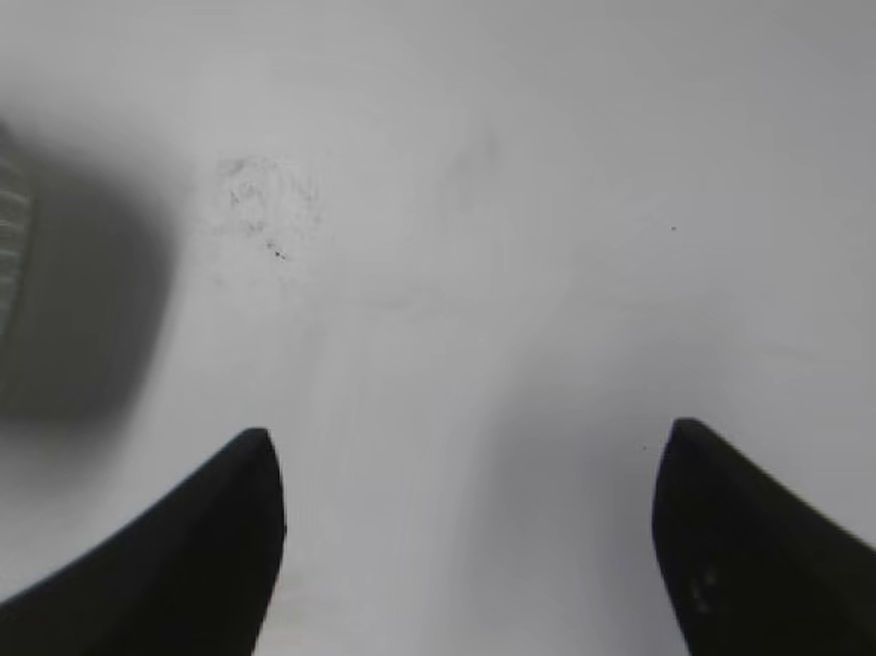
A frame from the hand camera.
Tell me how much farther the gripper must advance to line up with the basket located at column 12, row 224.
About 23.6 cm

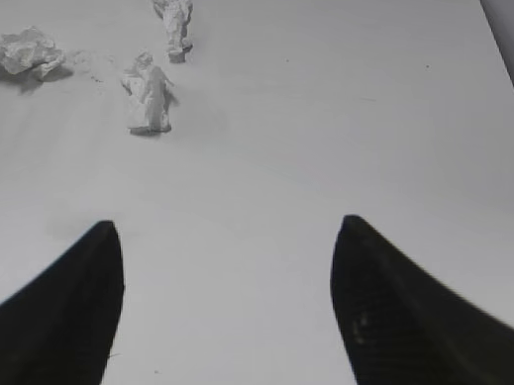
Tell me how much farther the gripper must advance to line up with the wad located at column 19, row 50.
About 32.9 cm

